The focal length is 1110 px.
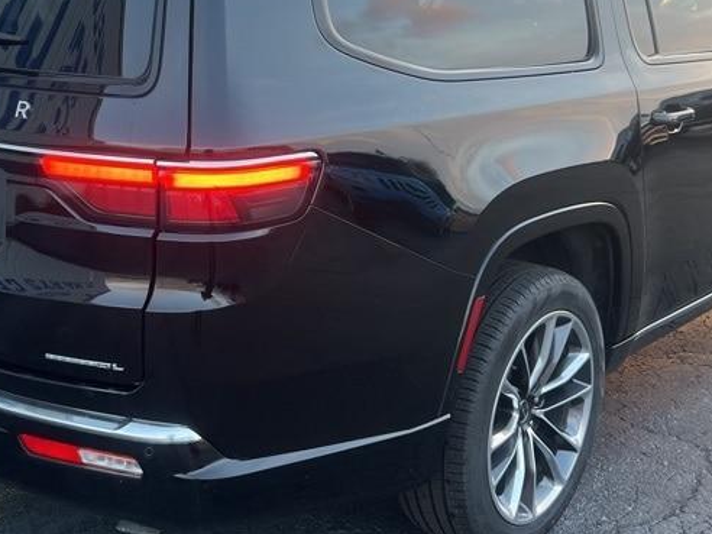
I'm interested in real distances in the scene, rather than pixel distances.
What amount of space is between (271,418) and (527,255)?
3.65 ft

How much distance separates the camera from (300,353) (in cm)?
247

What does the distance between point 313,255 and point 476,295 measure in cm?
61

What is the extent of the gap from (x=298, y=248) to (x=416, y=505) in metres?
1.04

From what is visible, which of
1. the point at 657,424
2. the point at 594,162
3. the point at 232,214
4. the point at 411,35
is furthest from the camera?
the point at 657,424

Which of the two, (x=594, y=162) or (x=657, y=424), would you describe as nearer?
(x=594, y=162)

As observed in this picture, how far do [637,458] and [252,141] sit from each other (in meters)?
2.31

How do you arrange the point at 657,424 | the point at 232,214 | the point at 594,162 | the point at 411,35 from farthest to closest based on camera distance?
the point at 657,424 → the point at 594,162 → the point at 411,35 → the point at 232,214

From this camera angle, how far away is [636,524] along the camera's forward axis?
358 centimetres

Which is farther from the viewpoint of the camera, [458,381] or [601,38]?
[601,38]

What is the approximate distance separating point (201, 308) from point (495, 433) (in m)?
1.21

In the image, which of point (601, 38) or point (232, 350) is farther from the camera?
point (601, 38)

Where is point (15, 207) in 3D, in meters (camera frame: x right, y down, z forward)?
(-0.74, -0.13, 2.38)

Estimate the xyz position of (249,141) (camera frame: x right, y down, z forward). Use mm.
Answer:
(-221, -261, 2284)

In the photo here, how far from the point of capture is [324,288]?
8.09 ft

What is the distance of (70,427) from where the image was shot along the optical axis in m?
2.41

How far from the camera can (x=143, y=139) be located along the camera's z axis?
7.36 feet

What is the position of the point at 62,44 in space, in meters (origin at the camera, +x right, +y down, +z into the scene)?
(-0.64, -0.49, 2.39)

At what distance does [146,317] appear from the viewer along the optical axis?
7.51 feet

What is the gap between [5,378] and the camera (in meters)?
2.50

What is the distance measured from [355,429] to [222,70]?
93 cm

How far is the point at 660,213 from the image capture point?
3687 millimetres

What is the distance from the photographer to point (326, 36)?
2.51m
